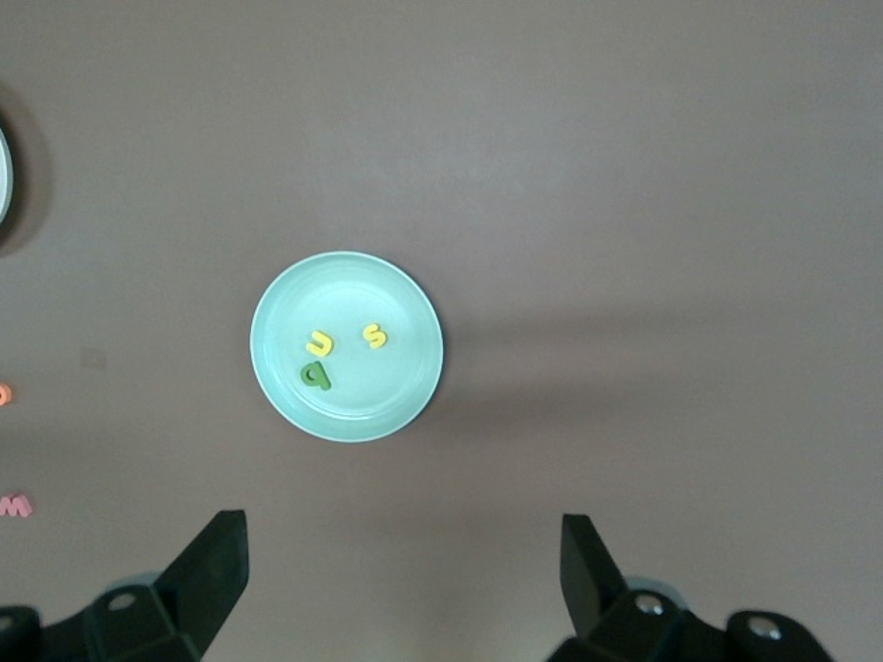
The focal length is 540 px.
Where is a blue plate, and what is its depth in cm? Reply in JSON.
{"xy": [348, 350], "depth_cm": 56.6}
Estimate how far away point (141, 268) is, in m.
0.571
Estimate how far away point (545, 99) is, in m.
0.513
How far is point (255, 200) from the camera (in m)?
0.550
